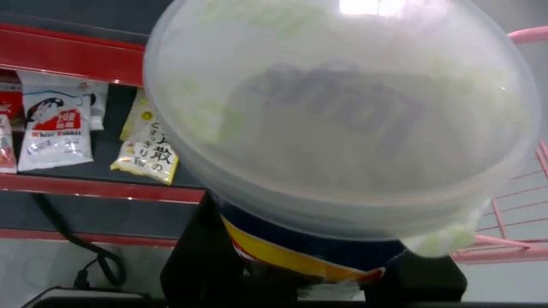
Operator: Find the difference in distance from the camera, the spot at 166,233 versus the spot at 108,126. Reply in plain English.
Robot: Seen from the camera, the spot at 166,233 lies further off than the spot at 108,126 by about 30.0cm.
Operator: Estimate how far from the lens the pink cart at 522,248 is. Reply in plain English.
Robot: Looking through the camera, the pink cart at 522,248 is about 45.9cm away.
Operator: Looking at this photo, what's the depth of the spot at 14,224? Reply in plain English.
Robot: The spot at 14,224 lies at roughly 87.7cm from the camera.
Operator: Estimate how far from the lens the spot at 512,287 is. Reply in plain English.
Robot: Measured from the camera, the spot at 512,287 is 114.7cm away.
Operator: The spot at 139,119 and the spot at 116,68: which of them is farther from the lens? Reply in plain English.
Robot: Given the spot at 139,119 and the spot at 116,68, the farther one from the lens is the spot at 139,119.
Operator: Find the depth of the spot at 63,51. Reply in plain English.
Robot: The depth of the spot at 63,51 is 25.1cm.
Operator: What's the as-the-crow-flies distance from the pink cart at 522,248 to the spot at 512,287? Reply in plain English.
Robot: As the crow flies, the pink cart at 522,248 to the spot at 512,287 is 96.3cm.
